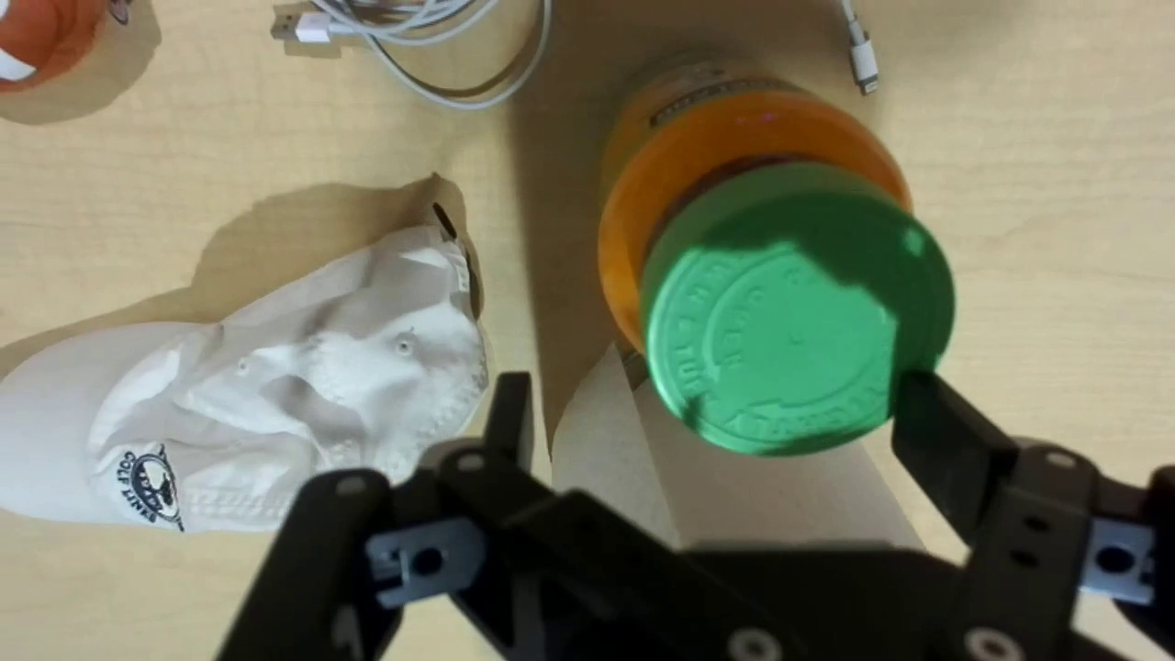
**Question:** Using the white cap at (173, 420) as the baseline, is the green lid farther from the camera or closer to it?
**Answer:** closer

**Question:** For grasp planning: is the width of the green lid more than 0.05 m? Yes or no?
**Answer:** yes

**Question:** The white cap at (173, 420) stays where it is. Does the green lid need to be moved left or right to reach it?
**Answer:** left

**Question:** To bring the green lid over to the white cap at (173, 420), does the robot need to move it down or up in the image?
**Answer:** down

